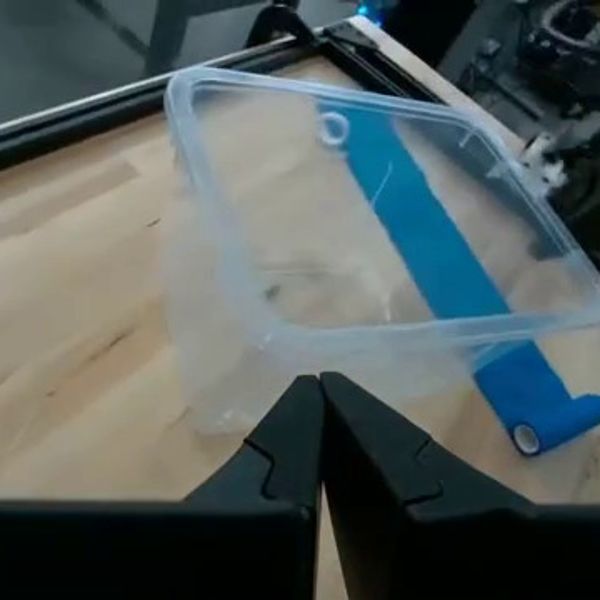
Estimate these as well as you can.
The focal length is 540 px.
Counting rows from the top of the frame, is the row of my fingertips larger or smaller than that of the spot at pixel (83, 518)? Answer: Smaller
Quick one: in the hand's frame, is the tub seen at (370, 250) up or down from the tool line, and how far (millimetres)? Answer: Down 71 millimetres
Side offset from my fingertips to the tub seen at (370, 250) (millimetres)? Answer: Right 80 millimetres
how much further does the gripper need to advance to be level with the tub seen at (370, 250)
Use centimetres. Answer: Roughly 40.1 centimetres
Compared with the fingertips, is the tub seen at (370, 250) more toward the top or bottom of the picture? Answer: Top
